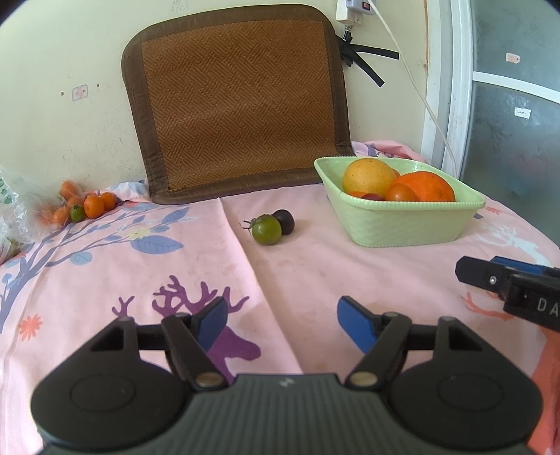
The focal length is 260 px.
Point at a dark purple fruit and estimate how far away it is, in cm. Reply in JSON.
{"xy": [286, 222], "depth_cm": 26.1}
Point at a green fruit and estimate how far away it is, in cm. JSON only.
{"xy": [265, 228], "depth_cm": 24.0}
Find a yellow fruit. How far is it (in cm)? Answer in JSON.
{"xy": [366, 174], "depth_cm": 26.8}
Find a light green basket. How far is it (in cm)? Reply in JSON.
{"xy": [372, 223], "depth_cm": 22.0}
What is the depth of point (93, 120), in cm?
32.8
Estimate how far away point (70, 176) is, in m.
0.354
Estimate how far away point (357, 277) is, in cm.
20.6
